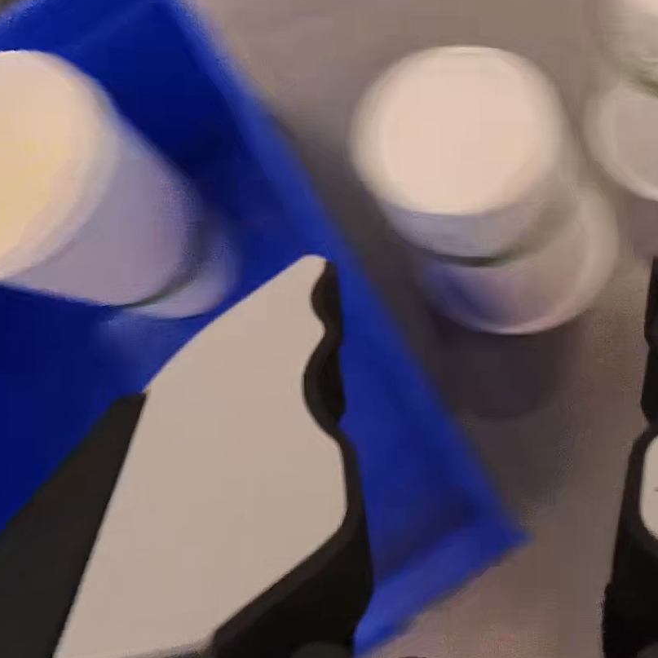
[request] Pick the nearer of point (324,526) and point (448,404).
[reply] Point (324,526)
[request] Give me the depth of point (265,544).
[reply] 7.5 centimetres
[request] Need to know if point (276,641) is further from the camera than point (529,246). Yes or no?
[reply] No
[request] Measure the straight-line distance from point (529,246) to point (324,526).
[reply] 17.7 centimetres
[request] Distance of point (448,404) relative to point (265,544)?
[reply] 23.6 centimetres
